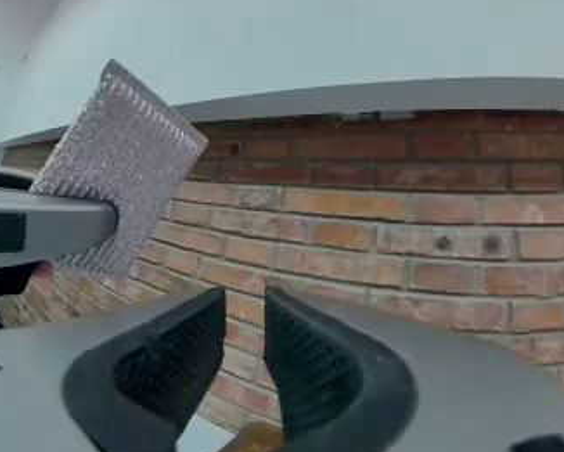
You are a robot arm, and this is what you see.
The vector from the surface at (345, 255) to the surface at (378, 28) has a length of forty-three centimetres.
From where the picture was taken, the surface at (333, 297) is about fifty-one centimetres away.
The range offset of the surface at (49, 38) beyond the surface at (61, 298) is forty-two centimetres.
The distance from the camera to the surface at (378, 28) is thirty-nine centimetres.
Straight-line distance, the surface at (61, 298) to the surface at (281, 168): ninety-six centimetres.
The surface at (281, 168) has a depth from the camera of fifty-eight centimetres.
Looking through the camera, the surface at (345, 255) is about fifty-one centimetres away.
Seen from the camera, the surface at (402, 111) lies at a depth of fifty centimetres.
